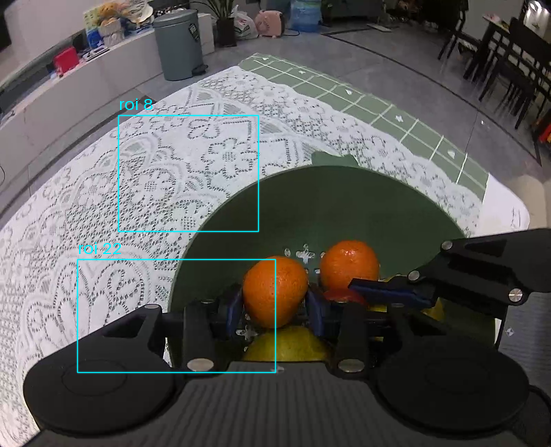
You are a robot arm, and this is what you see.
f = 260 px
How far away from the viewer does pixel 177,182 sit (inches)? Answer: 10.4 inches
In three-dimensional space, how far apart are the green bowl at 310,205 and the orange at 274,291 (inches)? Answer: 3.1 inches
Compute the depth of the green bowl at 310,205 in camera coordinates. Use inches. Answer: 7.4 inches
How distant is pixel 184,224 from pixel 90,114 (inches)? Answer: 56.4 inches
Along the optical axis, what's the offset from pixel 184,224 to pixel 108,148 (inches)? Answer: 2.5 inches
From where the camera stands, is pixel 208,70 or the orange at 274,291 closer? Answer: The orange at 274,291
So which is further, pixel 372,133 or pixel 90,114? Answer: Pixel 90,114
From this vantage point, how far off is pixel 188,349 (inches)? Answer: 2.6 inches
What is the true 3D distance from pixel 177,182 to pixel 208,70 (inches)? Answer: 54.4 inches
